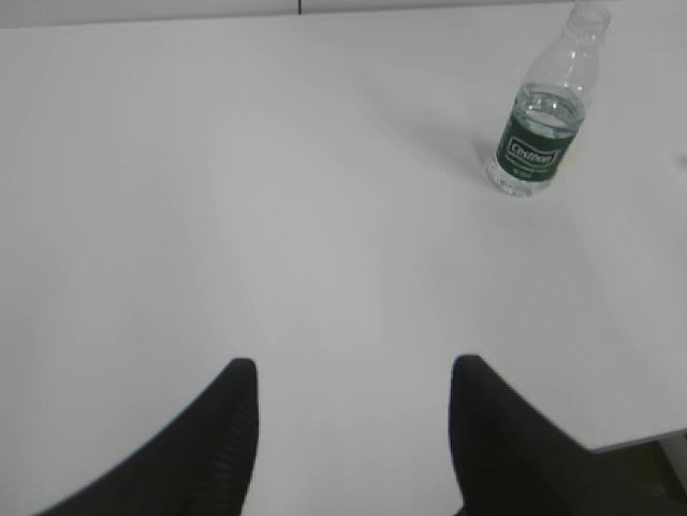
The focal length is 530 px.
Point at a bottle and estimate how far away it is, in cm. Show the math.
Position in the image: (554, 96)
Edges: (523, 84), (584, 113)
Size in the image = √((584 - 523)² + (113 - 84)²) = 68 px
Physical size ≈ 5.3 cm
Depth = focal length × physical size / size in the image = 530 × 5.3 / 68 = 41.3 cm
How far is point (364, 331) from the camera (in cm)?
39.2
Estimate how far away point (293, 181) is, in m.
0.483
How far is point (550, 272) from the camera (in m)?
0.434
